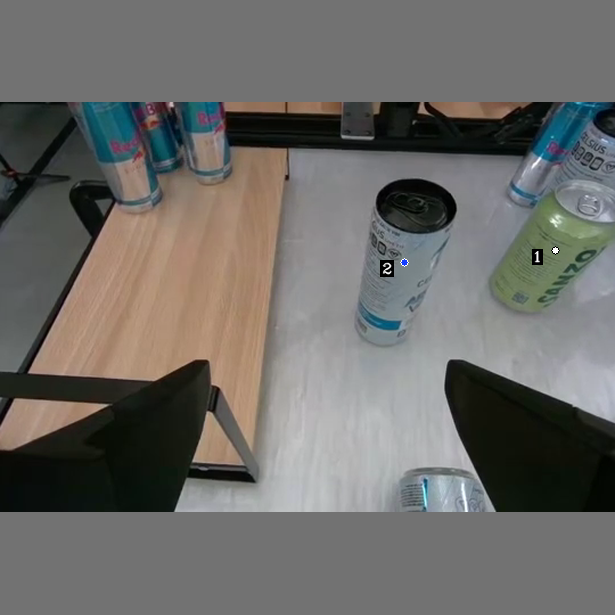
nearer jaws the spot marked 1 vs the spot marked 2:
the spot marked 2
